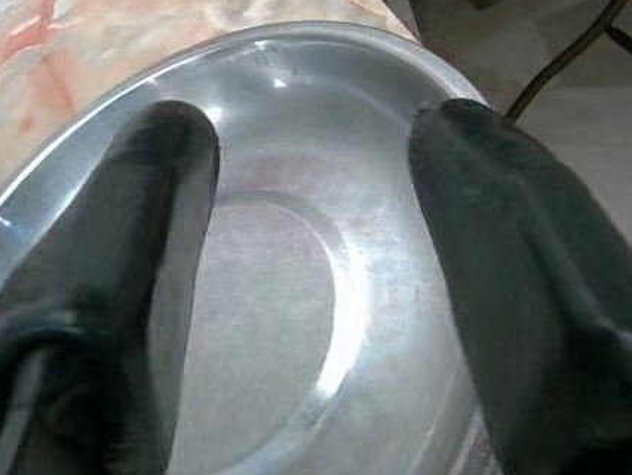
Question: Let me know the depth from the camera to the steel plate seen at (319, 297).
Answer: 6.7 inches

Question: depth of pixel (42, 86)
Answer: 12.7 inches

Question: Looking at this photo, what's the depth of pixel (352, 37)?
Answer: 7.0 inches

